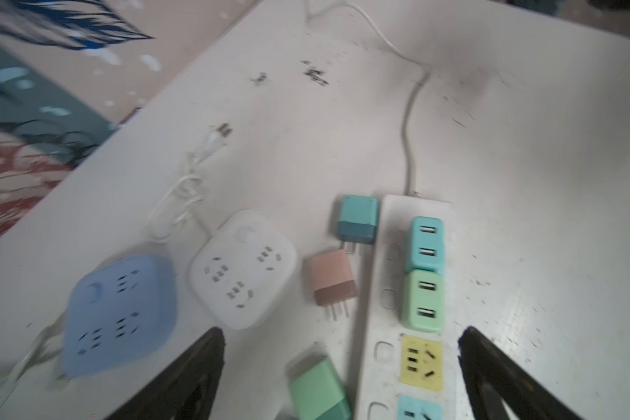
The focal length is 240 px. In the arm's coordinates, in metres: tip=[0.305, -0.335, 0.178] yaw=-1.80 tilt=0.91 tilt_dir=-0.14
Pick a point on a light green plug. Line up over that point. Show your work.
Light green plug: at (424, 299)
Spot straight below the gripper: (356, 329)
Gap right in the picture ≈ 0.054 m
Gap up in the picture ≈ 0.020 m
Picture right, in the arm's axes = (cos(yaw), sin(yaw)) = (cos(-1.80), sin(-1.80)) = (-0.227, -0.974)
Picture up, in the arm's axes = (-sin(yaw), cos(yaw)) = (0.974, -0.227)
Move = gap right * picture right + gap up * picture up = 0.054 * (-0.227, -0.974) + 0.020 * (0.974, -0.227) = (0.007, -0.057) m
New position = tip + move = (0.305, -0.335) + (0.007, -0.057) = (0.312, -0.392) m
Distance to move = sqrt(0.007^2 + (-0.057)^2) = 0.057 m
Lined up already (within 0.02 m)? 0.057 >= 0.02, so no
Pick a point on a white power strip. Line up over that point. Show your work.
White power strip: at (385, 274)
Spot straight below the gripper: (356, 329)
Gap right in the picture ≈ 0.030 m
Gap up in the picture ≈ 0.044 m
Picture right, in the arm's axes = (cos(yaw), sin(yaw)) = (cos(-1.80), sin(-1.80)) = (-0.227, -0.974)
Picture up, in the arm's axes = (-sin(yaw), cos(yaw)) = (0.974, -0.227)
Move = gap right * picture right + gap up * picture up = 0.030 * (-0.227, -0.974) + 0.044 * (0.974, -0.227) = (0.036, -0.039) m
New position = tip + move = (0.305, -0.335) + (0.036, -0.039) = (0.341, -0.374) m
Distance to move = sqrt(0.036^2 + (-0.039)^2) = 0.053 m
Lined up already (within 0.02 m)? 0.053 >= 0.02, so no
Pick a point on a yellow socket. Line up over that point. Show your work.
Yellow socket: at (420, 362)
Spot straight below the gripper: (356, 329)
Gap right in the picture ≈ 0.055 m
Gap up in the picture ≈ -0.023 m
Picture right, in the arm's axes = (cos(yaw), sin(yaw)) = (cos(-1.80), sin(-1.80)) = (-0.227, -0.974)
Picture up, in the arm's axes = (-sin(yaw), cos(yaw)) = (0.974, -0.227)
Move = gap right * picture right + gap up * picture up = 0.055 * (-0.227, -0.974) + (-0.023) * (0.974, -0.227) = (-0.035, -0.048) m
New position = tip + move = (0.305, -0.335) + (-0.035, -0.048) = (0.270, -0.383) m
Distance to move = sqrt((-0.035)^2 + (-0.048)^2) = 0.059 m
Lined up already (within 0.02 m)? 0.059 >= 0.02, so no
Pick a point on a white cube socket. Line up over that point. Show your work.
White cube socket: at (244, 267)
Spot straight below the gripper: (356, 329)
Gap right in the picture ≈ -0.113 m
Gap up in the picture ≈ 0.055 m
Picture right, in the arm's axes = (cos(yaw), sin(yaw)) = (cos(-1.80), sin(-1.80)) = (-0.227, -0.974)
Picture up, in the arm's axes = (-sin(yaw), cos(yaw)) = (0.974, -0.227)
Move = gap right * picture right + gap up * picture up = -0.113 * (-0.227, -0.974) + 0.055 * (0.974, -0.227) = (0.079, 0.098) m
New position = tip + move = (0.305, -0.335) + (0.079, 0.098) = (0.384, -0.237) m
Distance to move = sqrt(0.079^2 + 0.098^2) = 0.126 m
Lined up already (within 0.02 m)? 0.126 >= 0.02, so no
